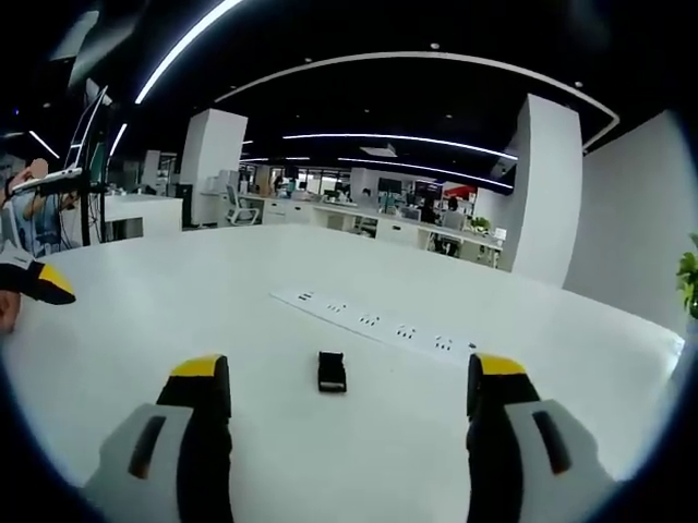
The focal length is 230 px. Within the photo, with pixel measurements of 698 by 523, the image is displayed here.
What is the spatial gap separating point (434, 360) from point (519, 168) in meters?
2.519

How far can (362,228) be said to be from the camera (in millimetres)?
3208

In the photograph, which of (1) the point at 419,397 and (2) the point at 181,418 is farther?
(1) the point at 419,397

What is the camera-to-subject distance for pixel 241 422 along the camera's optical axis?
0.101 metres

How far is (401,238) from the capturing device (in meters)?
1.967

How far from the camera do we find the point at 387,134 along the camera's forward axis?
388.4cm

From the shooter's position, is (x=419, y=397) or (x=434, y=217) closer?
(x=419, y=397)

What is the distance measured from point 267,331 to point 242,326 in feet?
0.085

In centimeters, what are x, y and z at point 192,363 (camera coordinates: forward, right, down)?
(8.1, -7.1, 4.6)

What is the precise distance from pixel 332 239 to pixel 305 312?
18.47 inches

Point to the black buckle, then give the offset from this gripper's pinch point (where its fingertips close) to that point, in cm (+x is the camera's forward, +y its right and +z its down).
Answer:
(332, 371), offset (3.0, -2.3, 2.6)

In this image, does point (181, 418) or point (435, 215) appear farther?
point (435, 215)

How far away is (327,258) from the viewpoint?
47.8 centimetres

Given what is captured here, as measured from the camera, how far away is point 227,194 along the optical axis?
3.210m

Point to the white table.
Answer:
(273, 458)

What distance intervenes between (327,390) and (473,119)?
12.245 ft

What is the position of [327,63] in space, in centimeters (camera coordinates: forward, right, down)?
(212.2, -26.0, -251.7)

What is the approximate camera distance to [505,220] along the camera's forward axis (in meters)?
4.160

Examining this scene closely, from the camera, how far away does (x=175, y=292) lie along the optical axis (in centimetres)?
22.2
